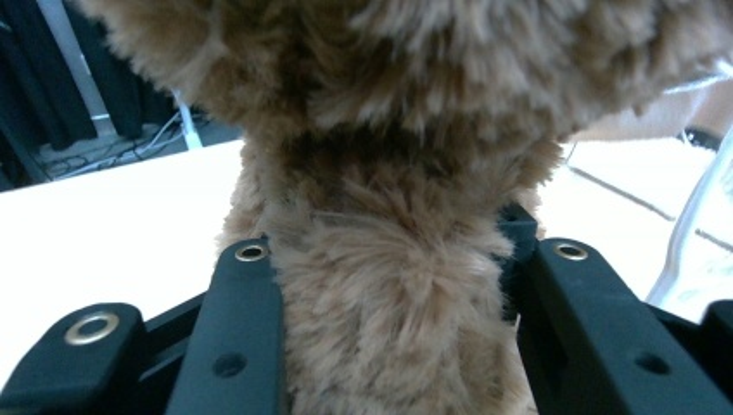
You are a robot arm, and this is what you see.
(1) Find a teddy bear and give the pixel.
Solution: (393, 286)
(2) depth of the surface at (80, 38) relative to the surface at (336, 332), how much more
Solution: 151.1 cm farther.
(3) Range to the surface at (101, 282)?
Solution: Depth: 27.8 cm.
